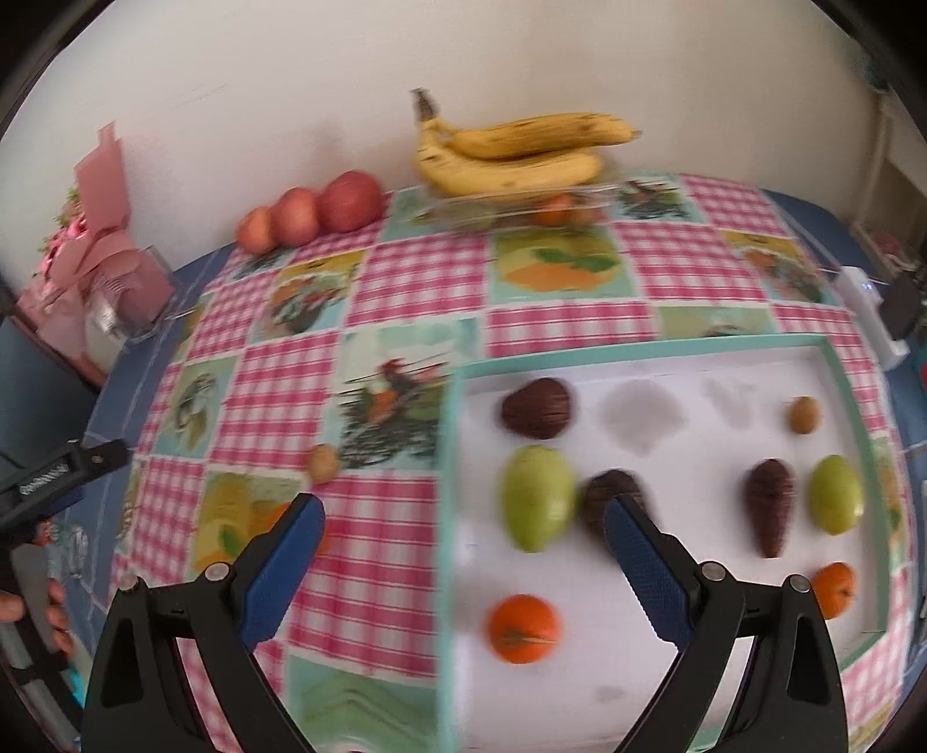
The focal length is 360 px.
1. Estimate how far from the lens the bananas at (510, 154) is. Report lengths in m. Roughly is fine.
0.27
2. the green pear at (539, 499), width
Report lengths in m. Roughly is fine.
0.04
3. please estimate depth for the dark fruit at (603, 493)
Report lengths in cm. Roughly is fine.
15
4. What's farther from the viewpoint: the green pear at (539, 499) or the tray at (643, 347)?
tray
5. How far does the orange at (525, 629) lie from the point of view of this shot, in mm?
128
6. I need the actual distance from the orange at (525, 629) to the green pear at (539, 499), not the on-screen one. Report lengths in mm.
60
